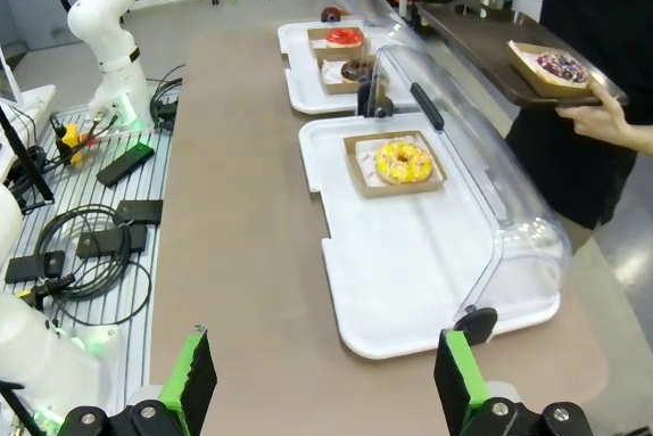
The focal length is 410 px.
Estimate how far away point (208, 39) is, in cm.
109.8
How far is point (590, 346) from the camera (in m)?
0.446
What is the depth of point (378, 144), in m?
0.704
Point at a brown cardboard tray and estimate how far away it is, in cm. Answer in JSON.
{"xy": [369, 191], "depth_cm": 63.2}
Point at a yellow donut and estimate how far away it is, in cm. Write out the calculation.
Position in the image: (402, 161)
Opposite edges: (375, 162), (431, 162)
Size in the image = 431 - 375 = 56 px
Real size ≈ 9.3 cm
Distance from the camera = focal length · real size / size in the image = 410 · 9.3 / 56 = 68.1 cm
